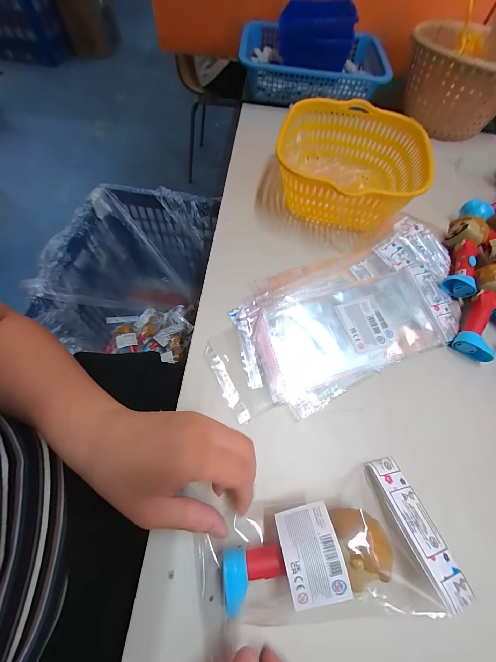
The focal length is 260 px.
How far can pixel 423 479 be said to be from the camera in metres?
0.248

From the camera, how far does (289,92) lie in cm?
52.2

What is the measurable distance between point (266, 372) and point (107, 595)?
0.953 ft

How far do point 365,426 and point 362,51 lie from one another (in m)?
0.815

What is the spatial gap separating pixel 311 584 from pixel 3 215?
79.61 inches

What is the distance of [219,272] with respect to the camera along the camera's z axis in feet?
1.091

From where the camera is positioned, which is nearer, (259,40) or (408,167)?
(408,167)

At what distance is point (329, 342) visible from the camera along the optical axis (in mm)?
287

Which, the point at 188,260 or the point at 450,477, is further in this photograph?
the point at 188,260

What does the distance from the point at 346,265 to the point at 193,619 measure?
1.215ft

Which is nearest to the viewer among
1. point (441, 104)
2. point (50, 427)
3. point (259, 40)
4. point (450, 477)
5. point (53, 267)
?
point (50, 427)

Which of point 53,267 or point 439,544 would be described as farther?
point 53,267

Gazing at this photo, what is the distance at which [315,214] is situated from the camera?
14.13 inches

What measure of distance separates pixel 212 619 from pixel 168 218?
977 millimetres

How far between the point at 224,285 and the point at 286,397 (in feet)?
0.506

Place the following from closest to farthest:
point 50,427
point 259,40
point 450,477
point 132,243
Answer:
point 50,427 < point 450,477 < point 259,40 < point 132,243

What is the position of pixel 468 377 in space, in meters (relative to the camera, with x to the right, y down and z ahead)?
(0.248, 0.052, 0.290)

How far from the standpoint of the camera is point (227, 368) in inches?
10.70

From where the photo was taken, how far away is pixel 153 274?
1014mm

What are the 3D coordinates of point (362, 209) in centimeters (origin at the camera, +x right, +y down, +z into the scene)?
(14.5, -15.3, 32.6)

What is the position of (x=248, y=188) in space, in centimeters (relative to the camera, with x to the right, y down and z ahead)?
(0.0, -22.5, 40.9)

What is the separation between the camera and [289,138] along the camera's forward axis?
14.82 inches

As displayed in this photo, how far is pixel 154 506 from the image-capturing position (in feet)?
0.578
